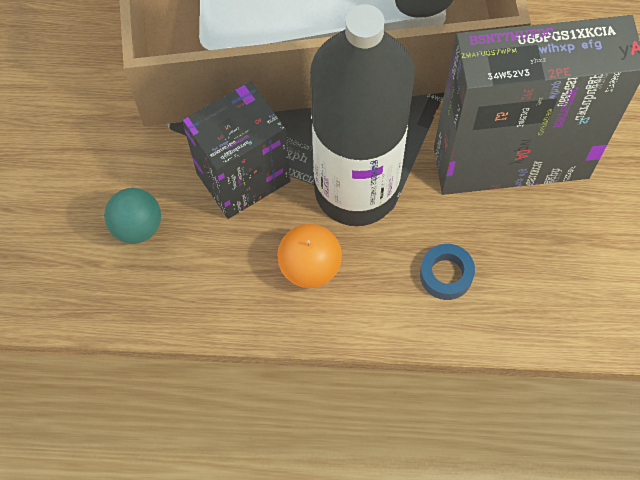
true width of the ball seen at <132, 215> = 5 centimeters.
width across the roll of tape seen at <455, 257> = 5 centimeters.
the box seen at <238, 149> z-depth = 100 centimeters.
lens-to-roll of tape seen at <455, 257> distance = 107 centimeters.
